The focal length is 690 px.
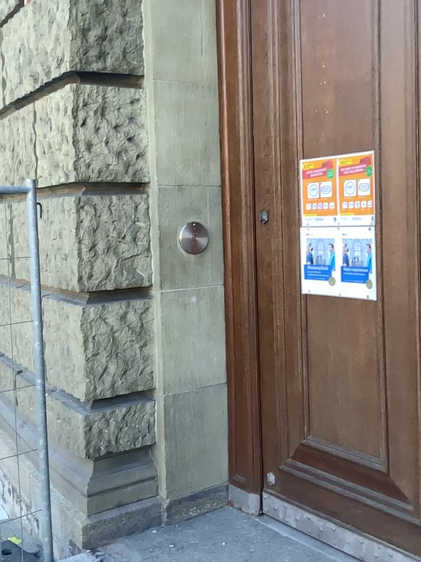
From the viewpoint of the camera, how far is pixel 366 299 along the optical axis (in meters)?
2.85

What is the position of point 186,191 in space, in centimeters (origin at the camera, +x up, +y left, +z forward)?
(44, 12, 339)

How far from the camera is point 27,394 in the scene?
3.93 m

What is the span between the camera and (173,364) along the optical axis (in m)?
3.44

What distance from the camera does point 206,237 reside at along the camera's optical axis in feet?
11.3

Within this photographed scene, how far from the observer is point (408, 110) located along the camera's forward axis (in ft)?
8.52

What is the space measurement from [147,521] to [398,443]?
1.33 m

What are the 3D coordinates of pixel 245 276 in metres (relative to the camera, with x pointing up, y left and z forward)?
(0.02, -0.17, 3.43)

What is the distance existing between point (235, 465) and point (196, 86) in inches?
76.2

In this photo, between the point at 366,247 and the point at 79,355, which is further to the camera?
the point at 79,355

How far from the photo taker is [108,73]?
3.16m

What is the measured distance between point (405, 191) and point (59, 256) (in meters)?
1.55

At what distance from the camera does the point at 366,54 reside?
2731 mm

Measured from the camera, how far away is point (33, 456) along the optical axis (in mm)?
3813

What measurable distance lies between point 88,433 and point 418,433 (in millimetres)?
1502

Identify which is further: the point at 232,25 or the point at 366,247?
the point at 232,25

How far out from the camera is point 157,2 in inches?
129

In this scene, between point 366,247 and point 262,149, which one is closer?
point 366,247

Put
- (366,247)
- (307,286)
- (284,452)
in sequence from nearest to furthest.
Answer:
1. (366,247)
2. (307,286)
3. (284,452)

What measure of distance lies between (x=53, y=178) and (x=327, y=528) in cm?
210

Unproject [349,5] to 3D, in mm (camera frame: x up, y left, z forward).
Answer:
(1131, -574, 2775)

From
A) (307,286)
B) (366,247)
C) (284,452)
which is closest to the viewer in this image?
(366,247)

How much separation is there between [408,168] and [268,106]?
2.84ft
